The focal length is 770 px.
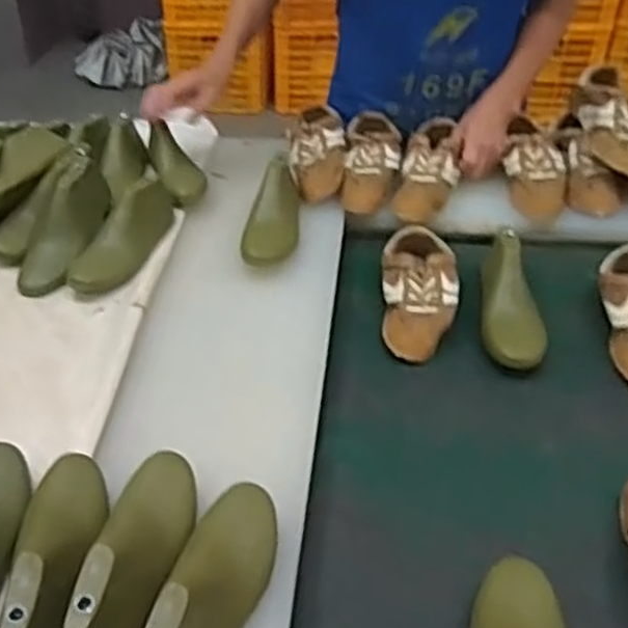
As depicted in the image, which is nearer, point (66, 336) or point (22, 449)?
point (22, 449)

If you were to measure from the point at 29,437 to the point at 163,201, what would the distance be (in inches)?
17.84

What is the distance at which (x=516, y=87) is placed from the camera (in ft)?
4.156

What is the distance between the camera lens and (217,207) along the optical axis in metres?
1.162

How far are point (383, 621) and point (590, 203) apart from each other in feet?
2.353

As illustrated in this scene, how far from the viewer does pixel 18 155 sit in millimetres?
1130

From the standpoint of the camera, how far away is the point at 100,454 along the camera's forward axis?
0.779m

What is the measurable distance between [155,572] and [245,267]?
515mm

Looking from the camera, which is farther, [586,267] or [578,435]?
[586,267]

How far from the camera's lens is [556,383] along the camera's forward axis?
3.195 feet

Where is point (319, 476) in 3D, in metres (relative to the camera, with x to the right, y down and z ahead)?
(0.003, 0.176, 0.833)

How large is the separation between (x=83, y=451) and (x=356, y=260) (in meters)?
0.540

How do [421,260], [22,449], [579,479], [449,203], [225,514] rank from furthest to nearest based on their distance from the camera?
[449,203] → [421,260] → [579,479] → [22,449] → [225,514]

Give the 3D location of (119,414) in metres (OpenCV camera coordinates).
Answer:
(-0.215, 0.111, 0.823)

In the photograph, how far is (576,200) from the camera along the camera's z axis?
1.181m

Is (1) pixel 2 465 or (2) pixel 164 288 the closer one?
(1) pixel 2 465

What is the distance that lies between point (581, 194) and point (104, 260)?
2.279ft

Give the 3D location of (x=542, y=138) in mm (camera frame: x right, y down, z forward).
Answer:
(343, -269, 1248)

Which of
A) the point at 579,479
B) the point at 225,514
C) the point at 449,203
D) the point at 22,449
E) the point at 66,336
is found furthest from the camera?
the point at 449,203

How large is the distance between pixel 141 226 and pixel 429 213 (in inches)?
16.56

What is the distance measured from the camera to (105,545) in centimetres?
60.6

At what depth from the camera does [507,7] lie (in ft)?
4.018

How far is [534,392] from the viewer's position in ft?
3.153
